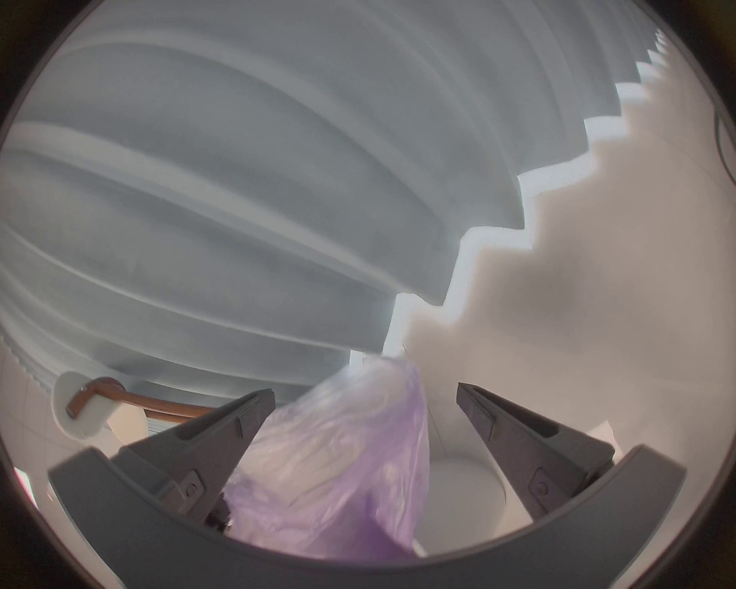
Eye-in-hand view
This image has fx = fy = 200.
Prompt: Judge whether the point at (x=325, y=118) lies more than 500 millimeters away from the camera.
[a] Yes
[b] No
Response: [b] No

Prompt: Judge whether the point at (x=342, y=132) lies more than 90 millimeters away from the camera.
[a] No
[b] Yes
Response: [b] Yes

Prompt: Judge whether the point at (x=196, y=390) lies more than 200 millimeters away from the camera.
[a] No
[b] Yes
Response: [b] Yes

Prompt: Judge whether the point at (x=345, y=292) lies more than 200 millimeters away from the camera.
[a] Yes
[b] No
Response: [a] Yes

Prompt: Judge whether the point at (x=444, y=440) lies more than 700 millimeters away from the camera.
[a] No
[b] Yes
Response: [a] No

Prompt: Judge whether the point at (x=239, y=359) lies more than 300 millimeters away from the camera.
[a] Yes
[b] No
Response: [a] Yes

